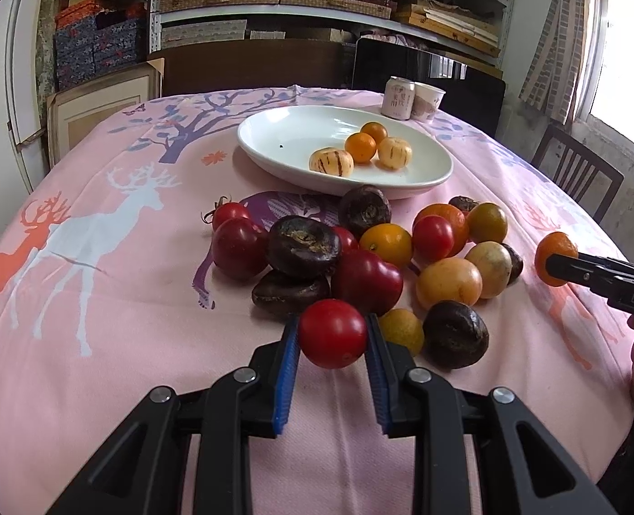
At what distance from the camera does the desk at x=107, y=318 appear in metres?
About 0.137 m
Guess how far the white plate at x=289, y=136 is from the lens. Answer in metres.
About 0.347 m
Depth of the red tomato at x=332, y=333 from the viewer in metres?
About 0.105 m
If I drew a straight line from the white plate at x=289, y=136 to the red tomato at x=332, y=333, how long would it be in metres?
About 0.311 m
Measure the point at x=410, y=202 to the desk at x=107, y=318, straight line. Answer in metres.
About 0.281 m
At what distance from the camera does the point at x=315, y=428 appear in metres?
About 0.114 m
